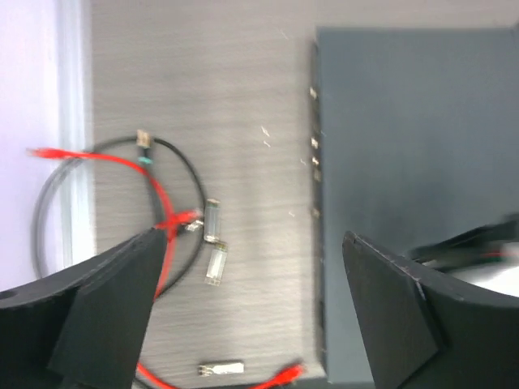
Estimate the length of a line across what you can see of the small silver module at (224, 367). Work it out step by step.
Actual size ~ 6.0 cm
Endpoints: (198, 370), (244, 366)
Size in pixels = sqrt((244 - 198)**2 + (370 - 366)**2) = 46 px
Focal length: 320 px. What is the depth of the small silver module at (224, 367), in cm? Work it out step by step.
Depth = focal length * actual size / size in pixels = 320 * 6.0 / 46 = 41.7 cm
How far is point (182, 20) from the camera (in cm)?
45.4
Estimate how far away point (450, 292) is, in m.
0.08
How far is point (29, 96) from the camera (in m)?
0.41
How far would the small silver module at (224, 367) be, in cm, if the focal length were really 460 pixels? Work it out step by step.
Depth = focal length * actual size / size in pixels = 460 * 6.0 / 46 = 60.0 cm
